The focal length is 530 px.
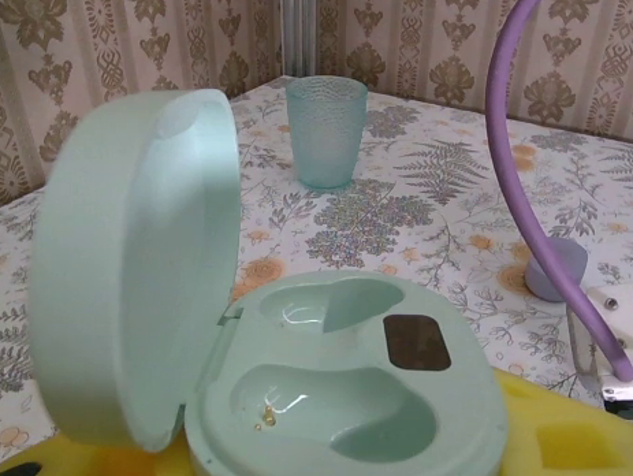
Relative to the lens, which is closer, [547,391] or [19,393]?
[547,391]

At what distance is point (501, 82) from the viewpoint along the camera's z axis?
7.31 inches

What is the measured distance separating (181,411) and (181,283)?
2.2 centimetres

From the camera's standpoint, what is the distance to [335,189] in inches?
21.00

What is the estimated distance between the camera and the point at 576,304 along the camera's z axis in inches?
7.59

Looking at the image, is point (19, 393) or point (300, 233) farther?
point (300, 233)

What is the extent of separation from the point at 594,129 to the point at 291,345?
0.752m

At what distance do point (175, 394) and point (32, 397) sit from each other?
304mm

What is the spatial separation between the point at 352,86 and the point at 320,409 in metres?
0.474

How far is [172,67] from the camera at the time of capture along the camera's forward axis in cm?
66.0

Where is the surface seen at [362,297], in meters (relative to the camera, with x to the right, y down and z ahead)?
(0.008, 0.011, 0.096)

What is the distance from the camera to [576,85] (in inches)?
27.00

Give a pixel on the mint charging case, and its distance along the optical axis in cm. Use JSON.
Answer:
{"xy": [349, 402], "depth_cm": 7.0}

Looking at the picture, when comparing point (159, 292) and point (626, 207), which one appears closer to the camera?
point (159, 292)

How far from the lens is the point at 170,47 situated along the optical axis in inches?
25.43

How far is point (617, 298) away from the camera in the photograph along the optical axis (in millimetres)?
240

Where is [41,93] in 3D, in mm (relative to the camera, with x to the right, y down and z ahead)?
(-268, -141, 520)

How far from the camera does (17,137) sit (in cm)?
51.2
